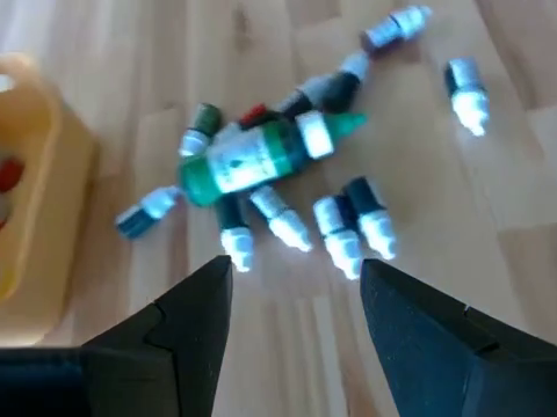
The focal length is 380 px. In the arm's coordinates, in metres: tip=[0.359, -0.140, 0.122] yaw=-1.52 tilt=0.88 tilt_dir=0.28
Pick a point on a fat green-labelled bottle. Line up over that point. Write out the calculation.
Fat green-labelled bottle: pixel (257, 162)
Where the gripper would land: (344, 342)
Error right in the picture ≈ -0.041 m
Error up in the picture ≈ 0.104 m
Picture right, in the arm's axes = (cos(yaw), sin(yaw)) = (cos(-1.52), sin(-1.52)) = (0.051, -0.999)
Picture up, in the arm's axes = (-sin(yaw), cos(yaw)) = (0.999, 0.051)
Move = error right * picture right + error up * picture up = -0.041 * (0.051, -0.999) + 0.104 * (0.999, 0.051) = (0.102, 0.046) m
New position = tip + move = (0.359, -0.140) + (0.102, 0.046) = (0.461, -0.094) m
Length of the move = sqrt(0.102^2 + 0.046^2) = 0.112 m
Lined up already (within 0.02 m)? 0.112 >= 0.02, so no
